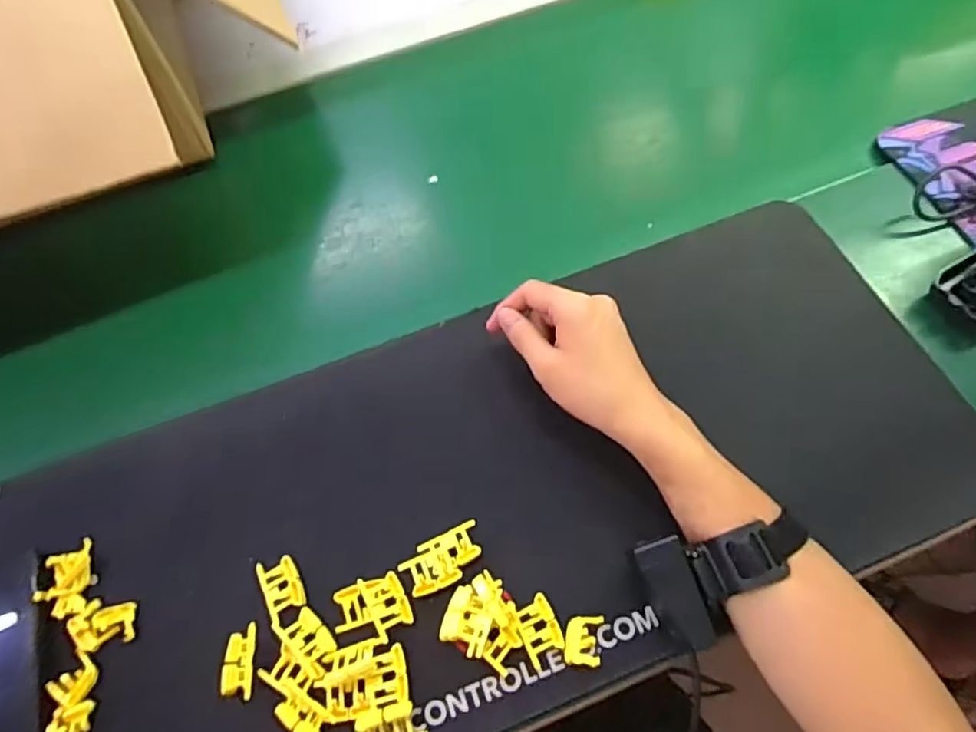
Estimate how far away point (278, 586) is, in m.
0.421
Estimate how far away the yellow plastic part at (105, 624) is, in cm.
41.9
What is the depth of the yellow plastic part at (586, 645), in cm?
39.9
